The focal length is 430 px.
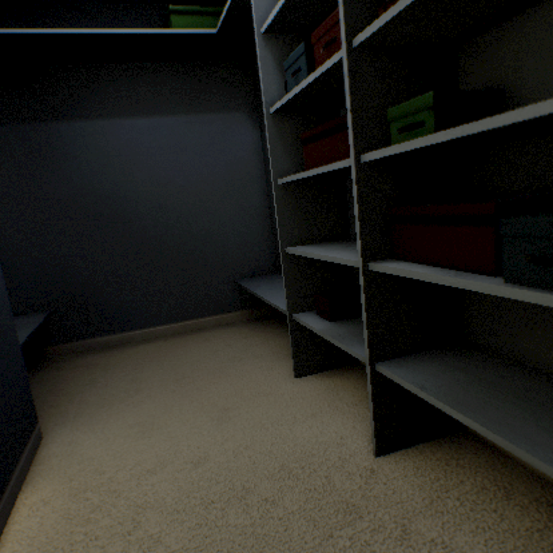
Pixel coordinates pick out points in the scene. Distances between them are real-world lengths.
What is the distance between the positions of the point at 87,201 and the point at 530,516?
2.77m

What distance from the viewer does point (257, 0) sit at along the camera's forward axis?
1.77 meters

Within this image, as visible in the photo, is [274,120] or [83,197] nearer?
[274,120]

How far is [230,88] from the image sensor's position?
2988mm

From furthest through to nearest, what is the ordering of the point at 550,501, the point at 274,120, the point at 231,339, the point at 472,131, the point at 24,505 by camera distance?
the point at 231,339, the point at 274,120, the point at 24,505, the point at 550,501, the point at 472,131

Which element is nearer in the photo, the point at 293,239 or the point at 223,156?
the point at 293,239

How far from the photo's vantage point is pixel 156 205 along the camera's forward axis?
2925mm

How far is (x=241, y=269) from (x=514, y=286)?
248 cm

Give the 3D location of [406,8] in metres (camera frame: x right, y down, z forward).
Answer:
(0.28, -0.57, 0.94)

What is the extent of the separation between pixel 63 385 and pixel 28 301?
769mm

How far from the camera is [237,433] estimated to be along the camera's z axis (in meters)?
1.58

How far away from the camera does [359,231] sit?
1.22 meters

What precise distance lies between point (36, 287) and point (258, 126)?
1.85 metres

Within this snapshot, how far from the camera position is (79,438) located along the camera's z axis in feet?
5.51

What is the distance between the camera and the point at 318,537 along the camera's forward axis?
1.04 m

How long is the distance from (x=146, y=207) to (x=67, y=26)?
45.2 inches

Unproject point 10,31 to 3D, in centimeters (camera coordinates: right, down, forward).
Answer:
(-133, -122, 217)

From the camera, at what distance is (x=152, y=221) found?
293 centimetres

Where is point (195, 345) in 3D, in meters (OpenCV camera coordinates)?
(-0.52, 0.45, 2.73)

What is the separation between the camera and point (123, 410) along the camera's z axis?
6.20 feet

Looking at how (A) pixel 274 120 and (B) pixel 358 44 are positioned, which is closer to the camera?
(B) pixel 358 44

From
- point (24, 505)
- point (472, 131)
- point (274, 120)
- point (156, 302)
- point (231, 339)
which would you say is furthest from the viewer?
point (156, 302)

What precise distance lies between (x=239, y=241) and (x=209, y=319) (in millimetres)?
621
